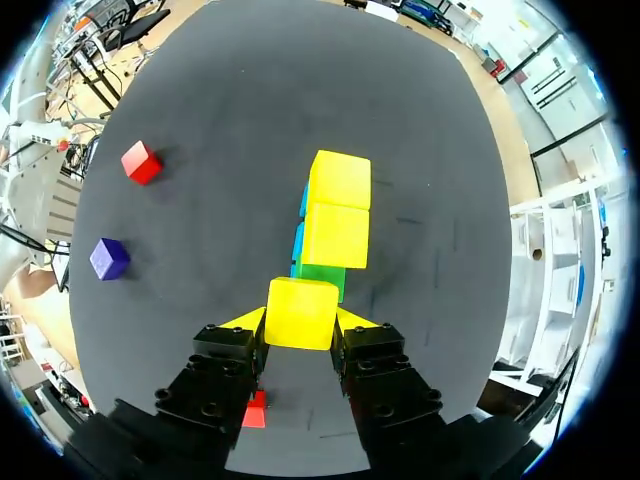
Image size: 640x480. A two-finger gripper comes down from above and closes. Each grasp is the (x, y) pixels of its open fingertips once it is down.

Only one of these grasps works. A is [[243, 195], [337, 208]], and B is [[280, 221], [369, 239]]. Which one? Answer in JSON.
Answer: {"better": "B", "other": "finger_hits_object"}

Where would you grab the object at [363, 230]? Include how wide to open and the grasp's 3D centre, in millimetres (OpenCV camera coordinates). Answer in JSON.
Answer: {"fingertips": [[277, 216], [372, 213]], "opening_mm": 63, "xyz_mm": [13, -12, 133]}

